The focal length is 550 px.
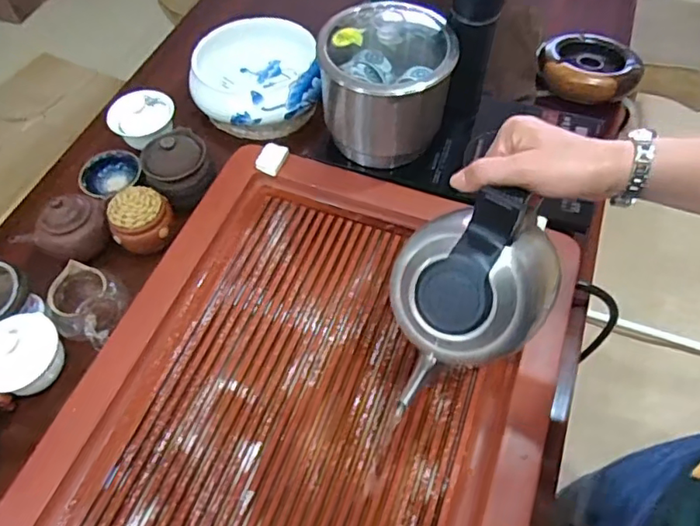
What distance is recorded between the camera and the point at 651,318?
57.24 inches

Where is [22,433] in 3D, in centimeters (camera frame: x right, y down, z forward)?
(-39.1, 20.3, 64.9)

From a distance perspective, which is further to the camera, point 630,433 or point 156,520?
point 630,433

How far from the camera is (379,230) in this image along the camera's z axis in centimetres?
69.9

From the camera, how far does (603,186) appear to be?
39.7 cm

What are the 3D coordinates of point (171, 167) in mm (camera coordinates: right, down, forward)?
(-232, -124, 712)

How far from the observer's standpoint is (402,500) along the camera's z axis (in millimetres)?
528

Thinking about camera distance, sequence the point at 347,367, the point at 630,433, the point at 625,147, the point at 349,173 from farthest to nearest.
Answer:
1. the point at 630,433
2. the point at 349,173
3. the point at 347,367
4. the point at 625,147

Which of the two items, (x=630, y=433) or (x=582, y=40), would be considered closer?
(x=582, y=40)

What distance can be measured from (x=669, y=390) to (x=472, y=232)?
120.9 centimetres

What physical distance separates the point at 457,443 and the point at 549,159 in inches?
11.92

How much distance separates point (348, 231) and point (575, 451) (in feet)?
2.95

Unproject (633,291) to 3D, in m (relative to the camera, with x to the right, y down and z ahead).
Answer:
(0.752, 0.076, 1.463)

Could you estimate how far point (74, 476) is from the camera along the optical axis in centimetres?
54.7

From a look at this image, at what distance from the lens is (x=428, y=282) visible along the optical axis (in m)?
0.43

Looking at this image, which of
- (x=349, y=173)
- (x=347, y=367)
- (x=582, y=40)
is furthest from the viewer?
(x=582, y=40)

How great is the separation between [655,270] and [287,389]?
123.2 cm

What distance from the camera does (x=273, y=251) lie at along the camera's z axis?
67.5cm

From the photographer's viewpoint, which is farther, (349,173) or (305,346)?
(349,173)

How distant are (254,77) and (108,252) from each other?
14.34 inches

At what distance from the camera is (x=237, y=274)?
0.66 metres

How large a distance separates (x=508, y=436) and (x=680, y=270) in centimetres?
113.6

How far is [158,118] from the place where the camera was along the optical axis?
0.80 metres
